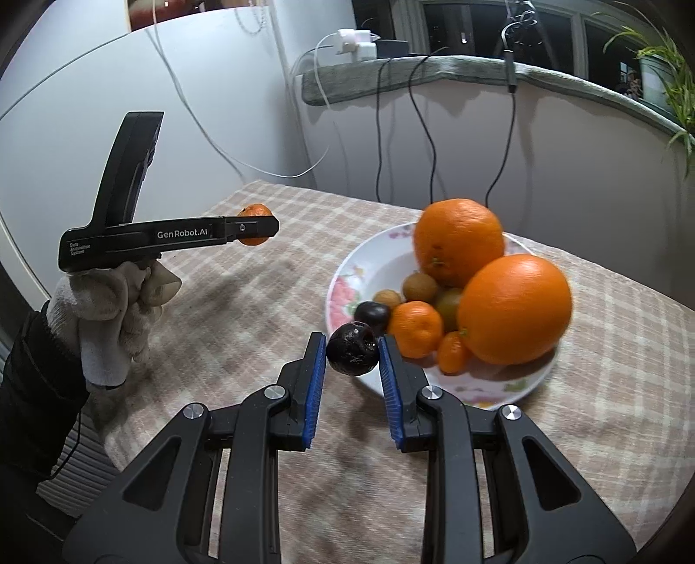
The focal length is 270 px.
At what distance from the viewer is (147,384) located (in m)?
0.187

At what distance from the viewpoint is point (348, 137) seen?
507 millimetres

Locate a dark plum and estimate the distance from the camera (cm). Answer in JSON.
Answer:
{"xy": [352, 355], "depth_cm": 11.5}

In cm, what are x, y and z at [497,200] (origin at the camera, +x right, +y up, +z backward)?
(26.1, 13.2, -41.0)

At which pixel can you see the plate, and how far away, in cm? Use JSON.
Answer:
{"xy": [348, 286], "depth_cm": 20.8}

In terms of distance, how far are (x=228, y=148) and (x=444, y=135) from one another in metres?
0.398

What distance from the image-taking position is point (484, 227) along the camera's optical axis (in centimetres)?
16.5

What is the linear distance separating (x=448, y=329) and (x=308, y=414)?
13.1 centimetres

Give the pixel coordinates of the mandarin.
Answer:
[254, 213]

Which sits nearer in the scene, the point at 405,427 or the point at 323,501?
the point at 405,427

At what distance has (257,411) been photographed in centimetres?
6.7

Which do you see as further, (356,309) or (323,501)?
(356,309)

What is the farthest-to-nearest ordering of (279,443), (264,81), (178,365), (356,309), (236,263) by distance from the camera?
(264,81)
(236,263)
(178,365)
(356,309)
(279,443)

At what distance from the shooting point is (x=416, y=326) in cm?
15.9

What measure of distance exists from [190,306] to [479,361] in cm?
28.4

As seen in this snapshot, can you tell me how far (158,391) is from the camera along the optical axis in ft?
0.595

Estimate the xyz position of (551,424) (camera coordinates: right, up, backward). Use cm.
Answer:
(13.5, -10.0, -11.8)

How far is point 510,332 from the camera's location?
118mm

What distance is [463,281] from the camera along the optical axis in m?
0.183

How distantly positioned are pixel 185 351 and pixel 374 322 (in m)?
0.184
